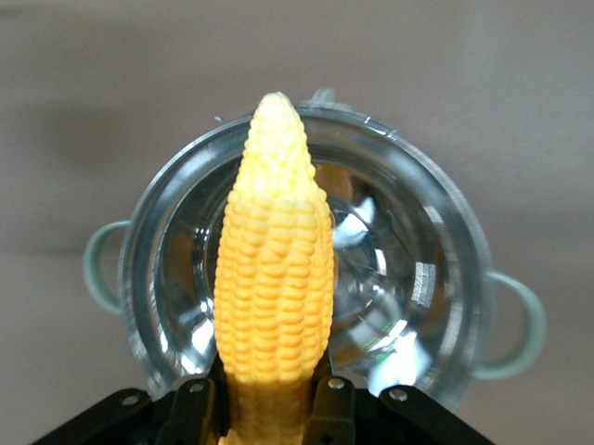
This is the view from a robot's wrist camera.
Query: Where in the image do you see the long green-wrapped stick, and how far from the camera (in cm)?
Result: I can't see the long green-wrapped stick here.
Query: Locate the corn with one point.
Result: 276,269
